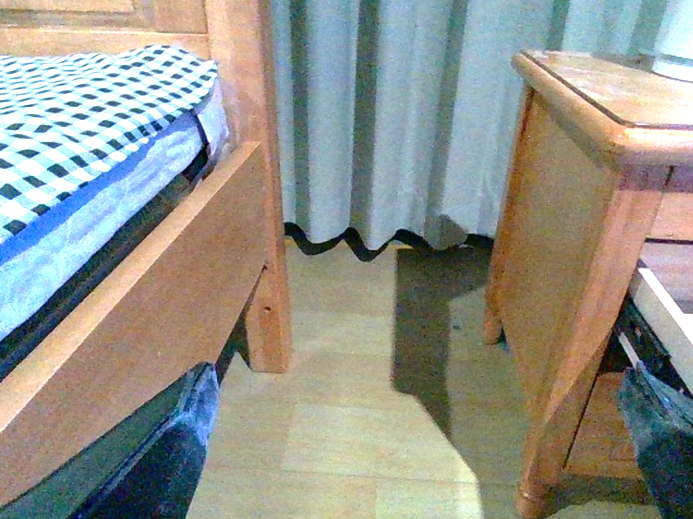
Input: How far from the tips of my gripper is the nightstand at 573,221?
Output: roughly 0.425 metres
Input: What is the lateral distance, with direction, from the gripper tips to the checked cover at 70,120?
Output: Best guess: 0.214 metres left.
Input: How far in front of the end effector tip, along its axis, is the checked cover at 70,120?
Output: The checked cover at 70,120: 0.273 metres.
